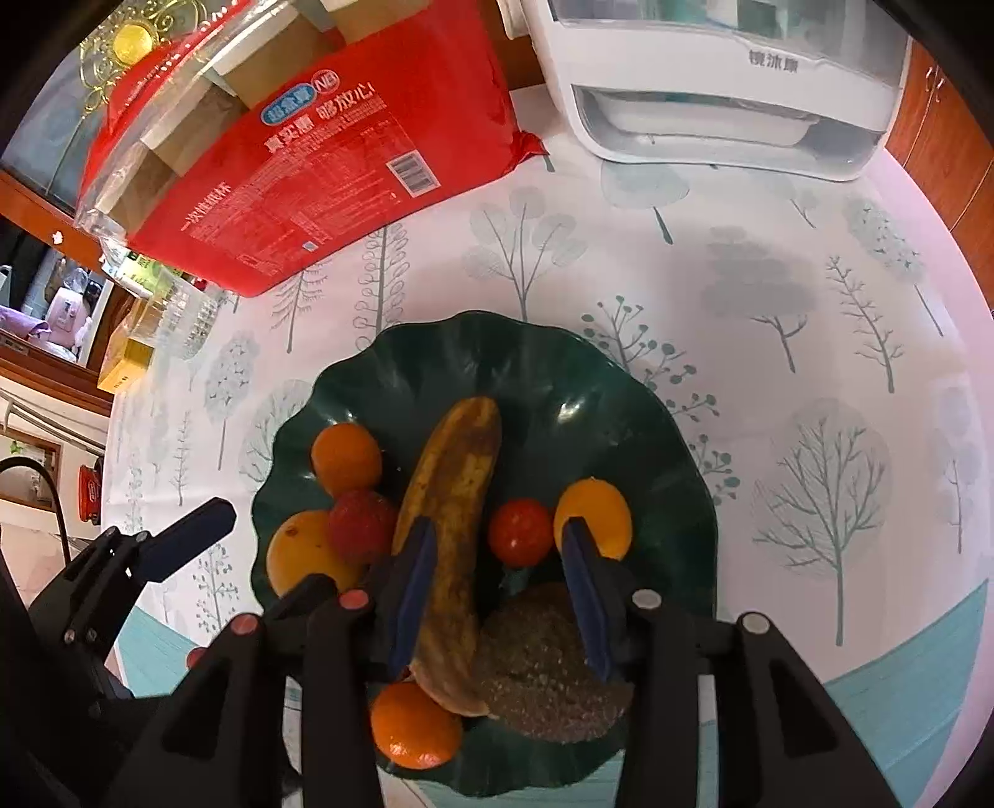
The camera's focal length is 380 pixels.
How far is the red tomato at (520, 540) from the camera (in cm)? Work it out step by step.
Real size ≈ 2.9 cm
Edge pixels: (518, 499), (522, 568)
Apparent size = sqrt((522 - 518)^2 + (568 - 499)^2) = 69 px
Depth = focal length * real size / apparent size = 380 * 2.9 / 69 = 16.0 cm
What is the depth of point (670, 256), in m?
0.181
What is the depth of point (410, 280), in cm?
22.9
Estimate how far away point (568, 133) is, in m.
0.226
